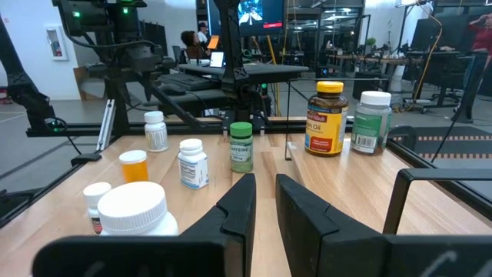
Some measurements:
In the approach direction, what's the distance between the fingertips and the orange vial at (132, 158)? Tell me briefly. About 0.295 m.
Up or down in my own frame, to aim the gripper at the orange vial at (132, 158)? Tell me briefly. It's down.
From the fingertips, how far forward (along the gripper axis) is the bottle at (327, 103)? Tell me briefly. Approximately 0.343 m.
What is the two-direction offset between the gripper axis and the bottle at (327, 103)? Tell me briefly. It's 0.136 m to the right and 0.040 m down.
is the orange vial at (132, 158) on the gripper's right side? No
